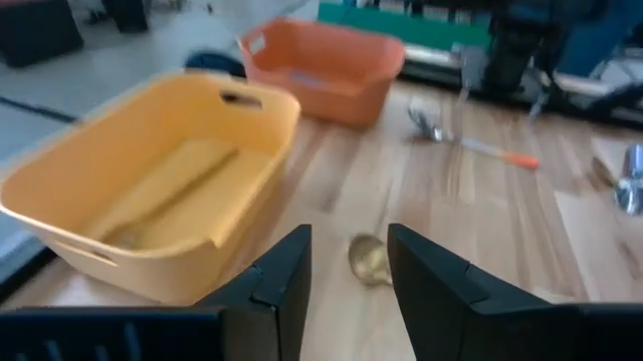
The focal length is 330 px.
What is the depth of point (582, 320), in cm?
3.7
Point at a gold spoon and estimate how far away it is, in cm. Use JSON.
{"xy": [367, 250], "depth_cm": 26.2}
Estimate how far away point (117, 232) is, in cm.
26.0
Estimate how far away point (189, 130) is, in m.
0.352
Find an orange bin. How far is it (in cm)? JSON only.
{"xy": [336, 64], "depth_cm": 50.3}
